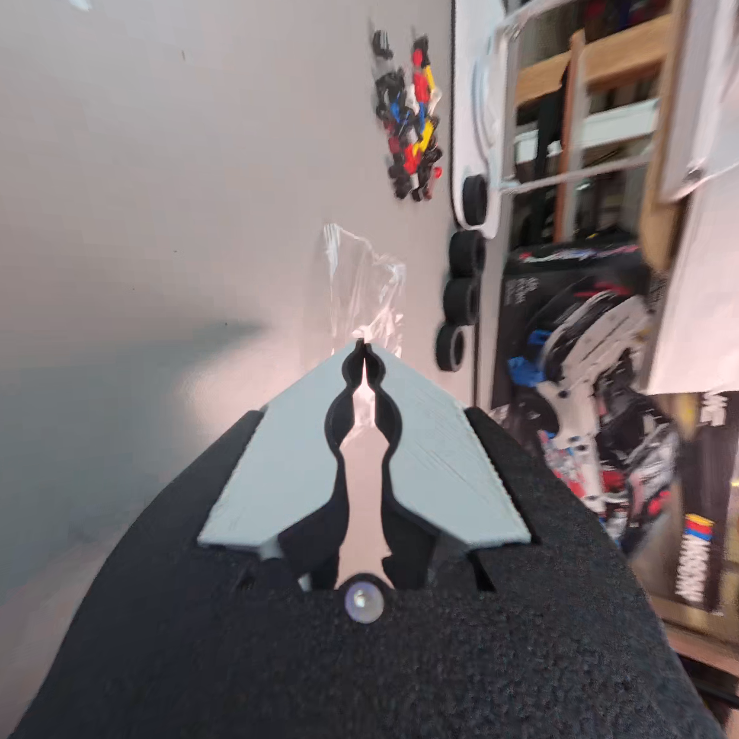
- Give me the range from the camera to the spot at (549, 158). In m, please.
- The camera is 1.477 metres from the spot at (549, 158).
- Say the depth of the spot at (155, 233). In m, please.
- 0.106 metres or so.
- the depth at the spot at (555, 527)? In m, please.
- The camera is 0.066 metres from the spot at (555, 527).
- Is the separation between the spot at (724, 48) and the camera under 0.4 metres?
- yes
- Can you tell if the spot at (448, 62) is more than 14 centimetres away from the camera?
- yes
